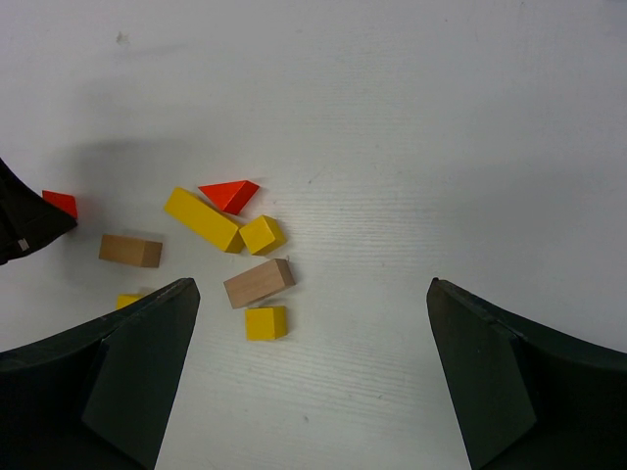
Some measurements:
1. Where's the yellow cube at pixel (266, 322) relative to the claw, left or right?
left
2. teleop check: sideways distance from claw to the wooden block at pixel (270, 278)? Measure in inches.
1.2 inches left
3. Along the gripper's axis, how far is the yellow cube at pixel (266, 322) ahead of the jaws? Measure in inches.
2.5 inches
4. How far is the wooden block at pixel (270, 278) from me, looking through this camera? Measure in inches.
12.0 inches
